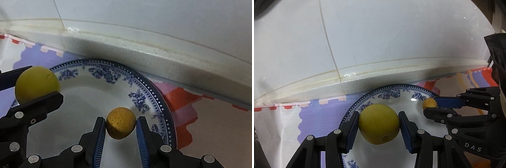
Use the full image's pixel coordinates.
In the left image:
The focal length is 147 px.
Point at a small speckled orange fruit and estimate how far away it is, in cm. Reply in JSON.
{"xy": [121, 126], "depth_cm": 11.2}
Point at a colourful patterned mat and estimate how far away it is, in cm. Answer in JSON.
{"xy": [226, 132], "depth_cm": 12.9}
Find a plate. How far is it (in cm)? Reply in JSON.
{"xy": [142, 98], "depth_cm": 16.1}
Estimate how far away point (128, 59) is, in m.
0.179
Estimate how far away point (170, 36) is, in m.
0.144
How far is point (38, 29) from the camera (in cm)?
22.4
